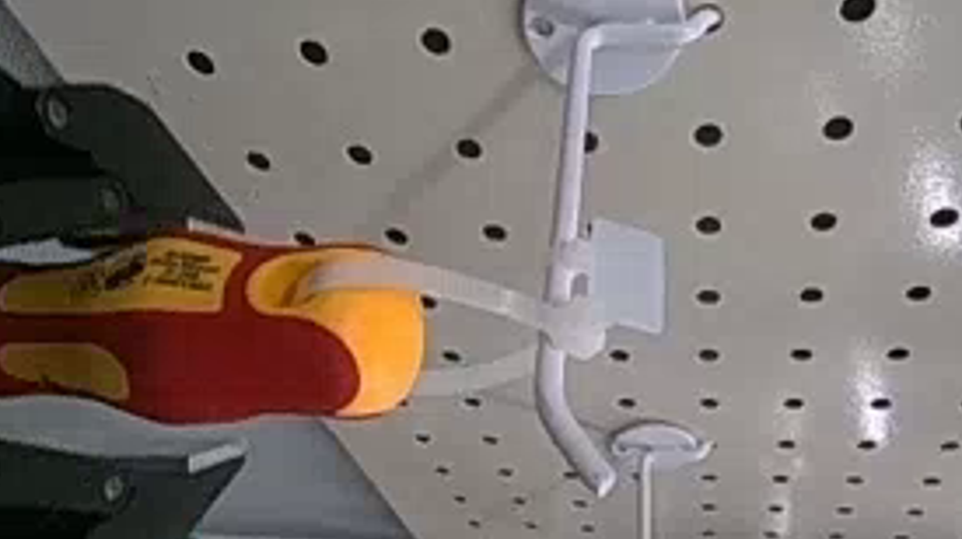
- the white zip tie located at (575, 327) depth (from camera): 109 mm
